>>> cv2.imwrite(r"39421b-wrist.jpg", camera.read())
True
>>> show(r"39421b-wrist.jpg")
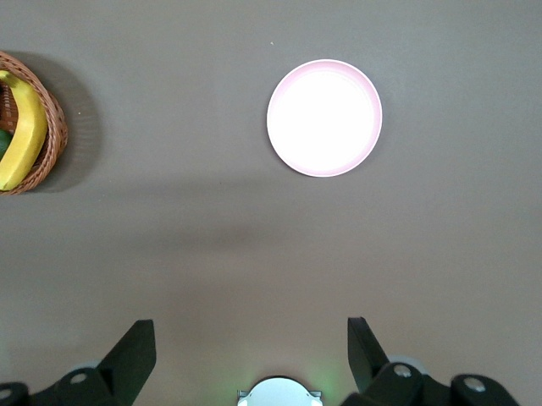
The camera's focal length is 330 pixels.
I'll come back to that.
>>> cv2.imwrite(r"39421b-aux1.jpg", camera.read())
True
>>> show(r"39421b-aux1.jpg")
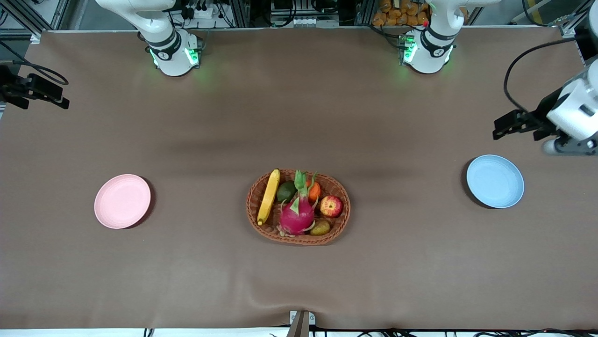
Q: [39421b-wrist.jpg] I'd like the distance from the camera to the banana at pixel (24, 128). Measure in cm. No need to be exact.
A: Roughly 55 centimetres
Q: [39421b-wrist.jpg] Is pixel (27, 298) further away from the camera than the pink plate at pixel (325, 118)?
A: Yes
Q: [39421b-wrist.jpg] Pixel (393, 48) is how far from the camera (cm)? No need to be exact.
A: Roughly 55 centimetres
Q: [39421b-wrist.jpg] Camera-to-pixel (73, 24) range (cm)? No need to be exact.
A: Roughly 57 centimetres
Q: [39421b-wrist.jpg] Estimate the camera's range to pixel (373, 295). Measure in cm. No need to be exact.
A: Roughly 65 centimetres
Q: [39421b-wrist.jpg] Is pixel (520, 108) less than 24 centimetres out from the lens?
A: No
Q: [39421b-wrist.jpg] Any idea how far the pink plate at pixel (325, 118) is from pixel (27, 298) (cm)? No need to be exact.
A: Roughly 72 centimetres
